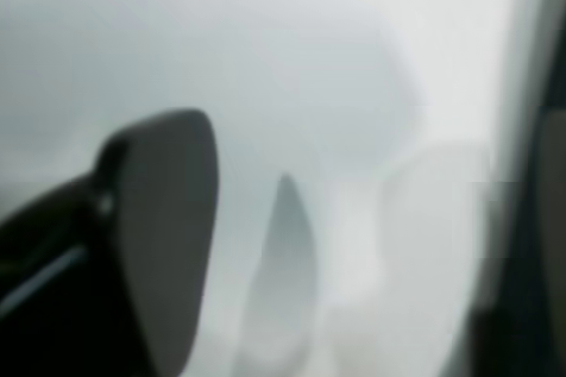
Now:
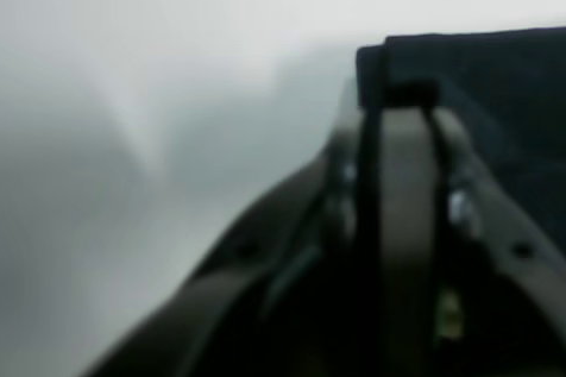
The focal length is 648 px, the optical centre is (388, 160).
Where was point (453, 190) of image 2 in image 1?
on the gripper
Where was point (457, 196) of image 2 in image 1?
on the gripper
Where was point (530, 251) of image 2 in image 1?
on the gripper
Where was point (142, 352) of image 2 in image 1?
on the gripper
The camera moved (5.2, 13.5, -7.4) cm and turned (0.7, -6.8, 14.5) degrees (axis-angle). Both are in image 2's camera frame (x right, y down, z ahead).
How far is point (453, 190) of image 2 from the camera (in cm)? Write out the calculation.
In image 1: it moves with the camera, so can't triangulate
Estimated depth: about 9.8 cm
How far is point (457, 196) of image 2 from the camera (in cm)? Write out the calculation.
In image 1: it moves with the camera, so can't triangulate
Estimated depth: about 9.7 cm
